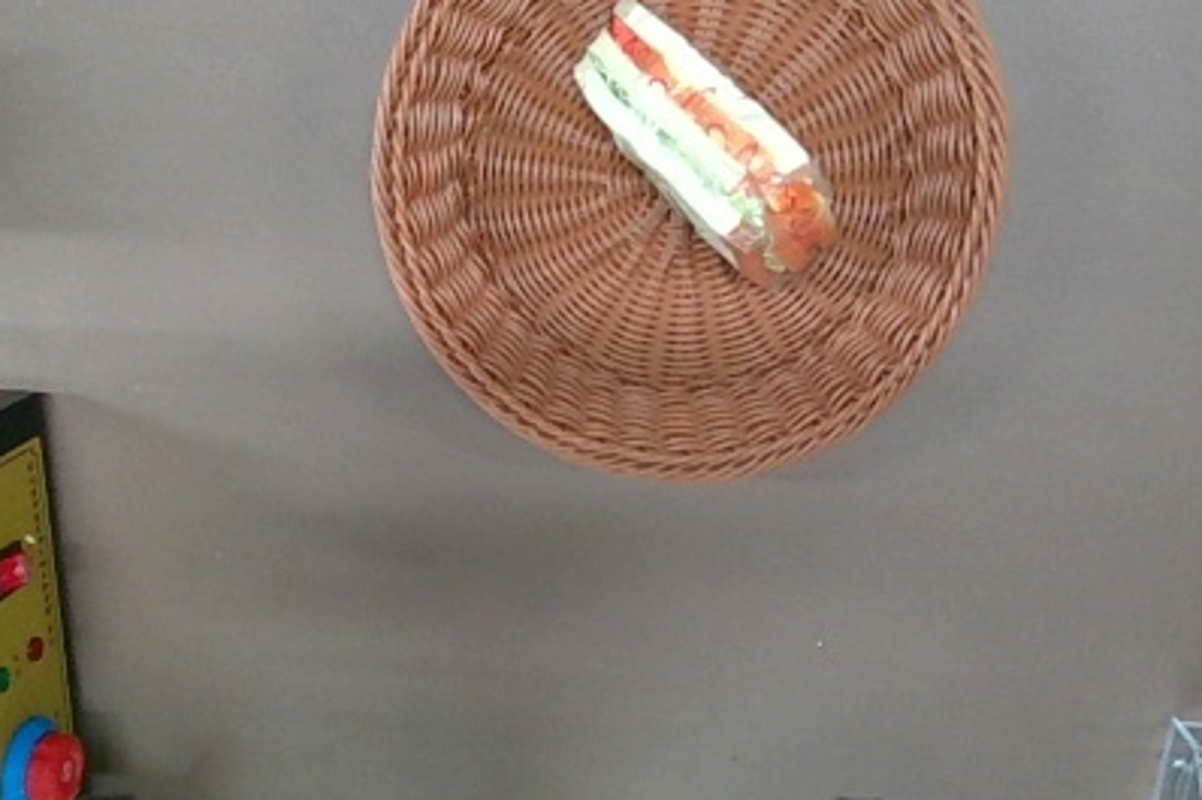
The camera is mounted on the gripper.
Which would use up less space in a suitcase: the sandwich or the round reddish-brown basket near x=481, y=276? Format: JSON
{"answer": "the sandwich"}
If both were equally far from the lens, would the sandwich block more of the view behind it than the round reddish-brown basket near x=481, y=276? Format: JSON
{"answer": "no"}
